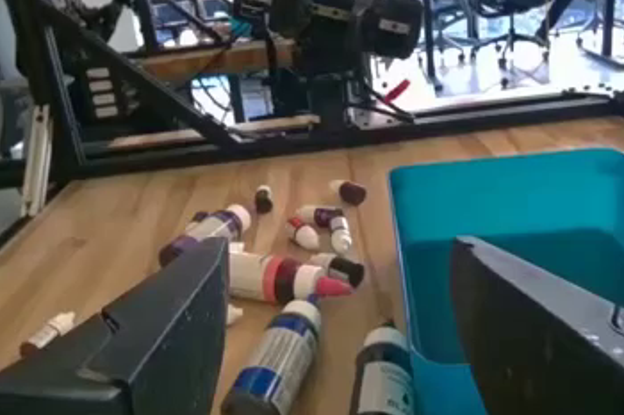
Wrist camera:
Give me the side offset to the teal bin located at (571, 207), measured from the fingertips. In meters, please. Roughly is fine. Use a full sentence.
=> In the left-right direction, the teal bin is displaced from the claw by 0.21m to the right.
How much approach distance remains between the fingertips and the teal bin (meters)? Roughly is fine. Use a full sentence.
=> Ignoring sideways offset, the teal bin is ahead of the fingertips along the tool axis by 0.33m.
